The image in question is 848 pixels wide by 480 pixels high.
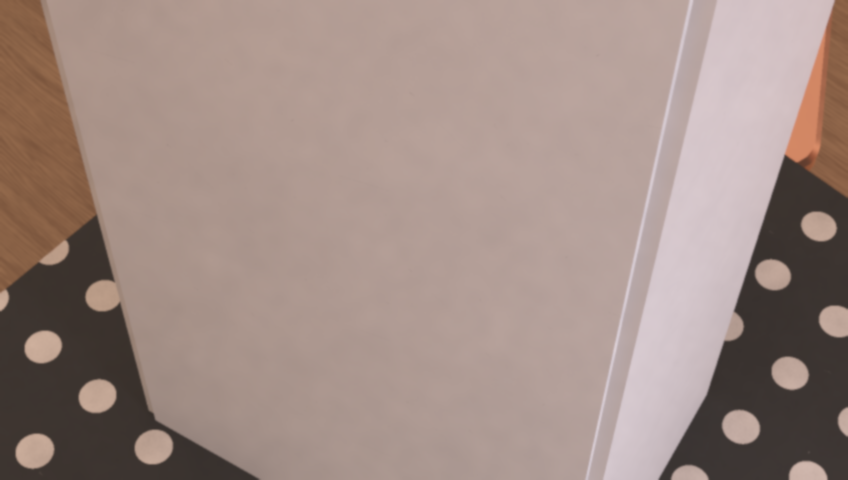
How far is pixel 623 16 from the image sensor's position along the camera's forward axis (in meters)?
0.588

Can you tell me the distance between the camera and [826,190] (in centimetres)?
126.0

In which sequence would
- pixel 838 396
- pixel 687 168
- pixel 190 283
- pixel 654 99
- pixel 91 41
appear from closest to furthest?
pixel 654 99
pixel 687 168
pixel 91 41
pixel 190 283
pixel 838 396

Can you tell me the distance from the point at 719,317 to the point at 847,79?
4.662ft

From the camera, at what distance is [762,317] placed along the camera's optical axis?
1204 mm

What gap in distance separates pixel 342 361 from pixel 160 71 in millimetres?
208

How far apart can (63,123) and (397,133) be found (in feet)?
5.420

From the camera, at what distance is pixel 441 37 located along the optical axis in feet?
2.144

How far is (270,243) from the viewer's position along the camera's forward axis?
0.863 metres

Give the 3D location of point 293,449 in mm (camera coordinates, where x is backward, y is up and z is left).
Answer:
(-1062, -126, 79)

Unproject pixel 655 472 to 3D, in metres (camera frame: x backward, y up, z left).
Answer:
(-1.102, -0.145, -0.144)

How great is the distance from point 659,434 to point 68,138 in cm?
142.8

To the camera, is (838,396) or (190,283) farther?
(838,396)

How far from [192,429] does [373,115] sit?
464mm

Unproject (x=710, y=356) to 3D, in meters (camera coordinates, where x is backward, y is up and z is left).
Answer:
(-1.078, -0.071, -0.175)

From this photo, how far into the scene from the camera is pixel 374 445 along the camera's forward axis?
989 millimetres

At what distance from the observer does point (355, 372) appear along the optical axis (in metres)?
0.927

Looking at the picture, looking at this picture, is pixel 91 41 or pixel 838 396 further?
pixel 838 396

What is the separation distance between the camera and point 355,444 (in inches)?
39.49

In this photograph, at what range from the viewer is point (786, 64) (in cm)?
78.0

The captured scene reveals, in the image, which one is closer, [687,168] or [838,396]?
[687,168]

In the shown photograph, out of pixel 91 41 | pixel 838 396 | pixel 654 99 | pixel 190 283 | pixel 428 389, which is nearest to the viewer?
pixel 654 99

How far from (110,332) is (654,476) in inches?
14.80
